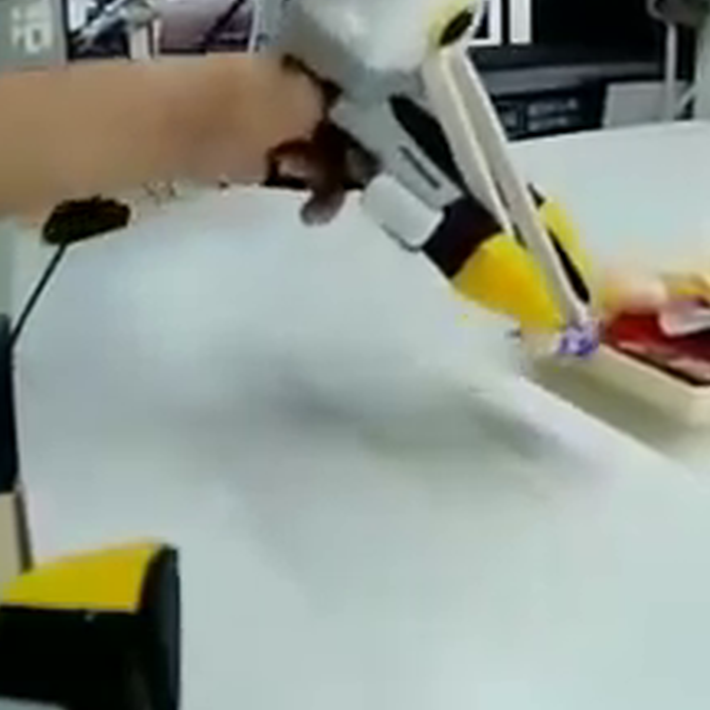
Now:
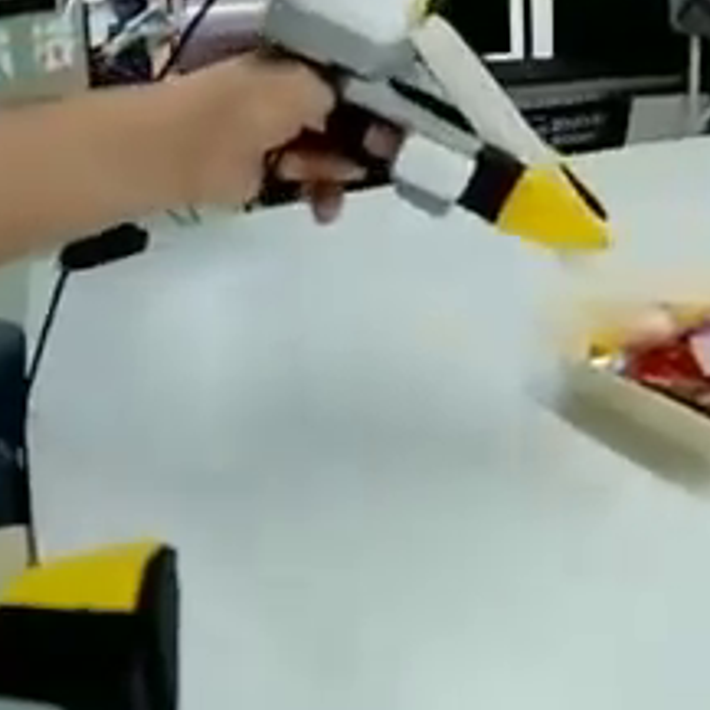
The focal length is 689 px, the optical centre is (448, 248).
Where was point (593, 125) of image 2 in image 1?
[569, 111]
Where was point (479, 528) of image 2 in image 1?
[459, 484]
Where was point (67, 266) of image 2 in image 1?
[54, 238]
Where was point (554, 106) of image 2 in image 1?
[531, 91]
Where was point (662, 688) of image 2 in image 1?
[636, 633]
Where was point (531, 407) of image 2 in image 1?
[508, 373]
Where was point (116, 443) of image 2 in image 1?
[106, 409]
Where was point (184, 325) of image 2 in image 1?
[170, 298]
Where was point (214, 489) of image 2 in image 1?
[203, 450]
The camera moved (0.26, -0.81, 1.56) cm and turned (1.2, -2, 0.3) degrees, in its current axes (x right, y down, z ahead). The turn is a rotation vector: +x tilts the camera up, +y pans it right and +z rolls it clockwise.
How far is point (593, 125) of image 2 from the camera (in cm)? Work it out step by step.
Match in image 1: (569, 111)
Lens distortion: small
Without the rotation = (569, 111) rotated by (-1.2, 2, -0.3) degrees = (593, 124)
Shift in y = 124 − 125 = -1 px, too small to triangulate
Depth ≈ 254.2 cm
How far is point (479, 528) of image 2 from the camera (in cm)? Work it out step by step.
Match in image 1: (459, 484)
Lens distortion: too large to triangulate
Depth ≈ 27.8 cm
